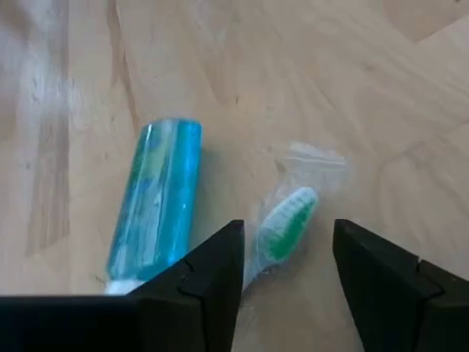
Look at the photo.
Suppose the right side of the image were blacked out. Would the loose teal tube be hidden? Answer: no
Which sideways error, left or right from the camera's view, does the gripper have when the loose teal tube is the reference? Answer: right
